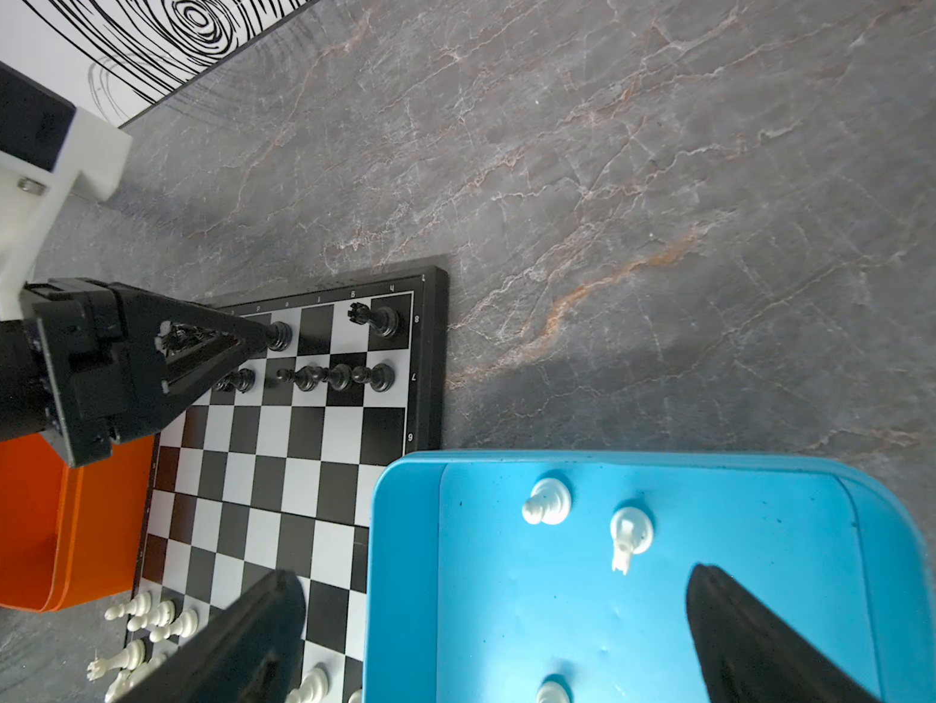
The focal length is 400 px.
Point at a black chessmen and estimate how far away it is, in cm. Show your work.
Location: (380, 318)
Endpoints: (351, 304), (398, 328)
Size in the image = √((398 - 351)² + (328 - 304)²) = 53 px
Actual size ≈ 2.9 cm
Distance = focal length × actual size / size in the image = 400 × 2.9 / 53 = 21.9 cm
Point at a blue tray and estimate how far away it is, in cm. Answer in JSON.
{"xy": [503, 606], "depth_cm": 20.0}
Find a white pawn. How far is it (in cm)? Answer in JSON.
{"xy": [132, 655], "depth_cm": 29.7}
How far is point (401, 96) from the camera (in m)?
0.29
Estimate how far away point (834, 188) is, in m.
0.17
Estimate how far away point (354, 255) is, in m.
0.29
